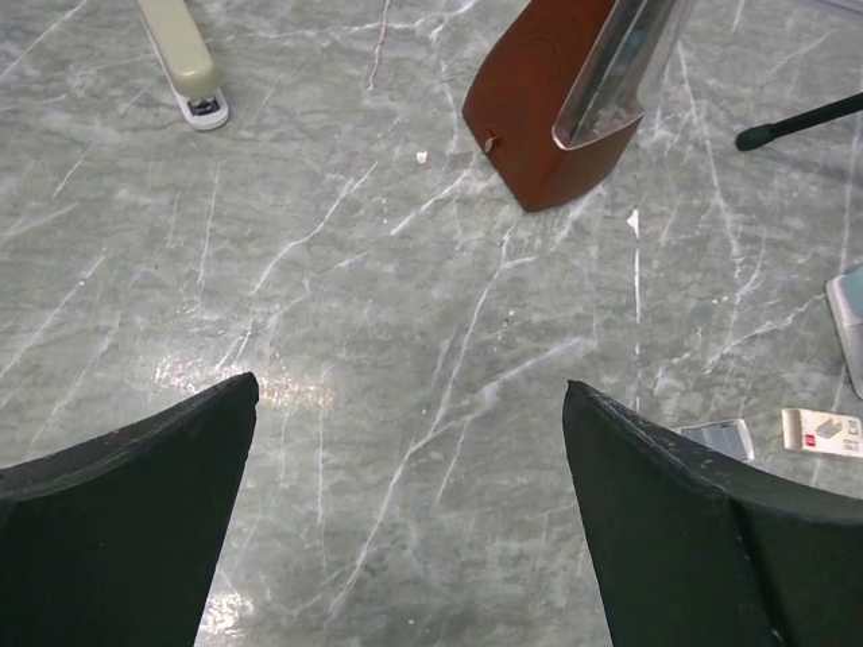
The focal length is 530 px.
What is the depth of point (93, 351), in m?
0.316
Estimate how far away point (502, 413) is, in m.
0.359
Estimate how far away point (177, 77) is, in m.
0.322
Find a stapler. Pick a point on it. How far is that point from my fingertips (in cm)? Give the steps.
Where the fingertips would meet: at (408, 389), depth ≈ 14.9 cm
Stapler: at (171, 30), depth ≈ 32.9 cm
Ahead = object depth − fingertip depth = 32.9 − 14.9 = 18.0 cm
Right of the fingertips ≈ -15.7 cm
Down from the fingertips ≈ -20.5 cm
Total distance = √(ahead² + right² + down²) = √(18.0² + (-15.7)² + (-20.5)²) = 31.5 cm
